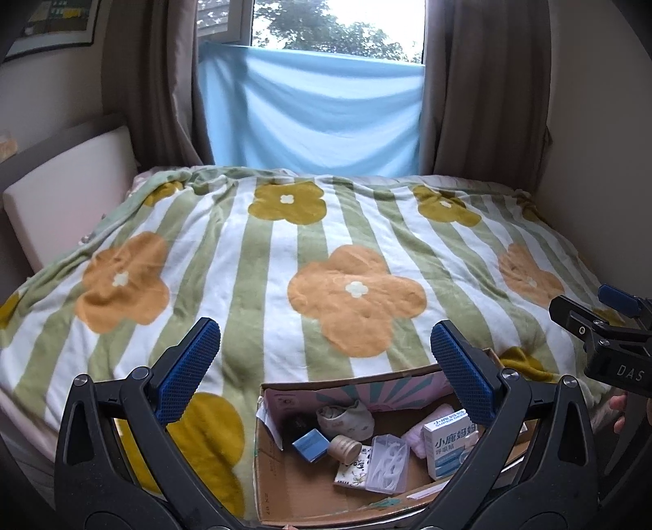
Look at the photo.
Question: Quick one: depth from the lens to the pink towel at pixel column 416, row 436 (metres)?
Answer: 0.243

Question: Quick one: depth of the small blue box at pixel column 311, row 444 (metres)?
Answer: 0.234

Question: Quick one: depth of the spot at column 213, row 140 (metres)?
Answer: 1.086

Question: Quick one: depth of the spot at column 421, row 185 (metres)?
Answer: 0.915

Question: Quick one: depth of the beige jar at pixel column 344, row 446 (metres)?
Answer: 0.221

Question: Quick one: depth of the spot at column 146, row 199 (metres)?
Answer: 0.590

